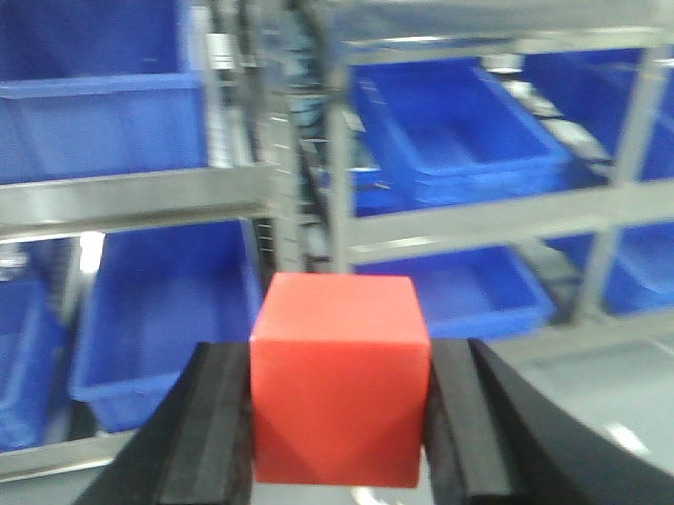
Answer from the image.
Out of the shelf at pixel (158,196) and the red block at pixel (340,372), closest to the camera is the red block.
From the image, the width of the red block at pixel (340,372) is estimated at 3.4cm.
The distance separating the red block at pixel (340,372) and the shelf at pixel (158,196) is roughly 74.9cm.
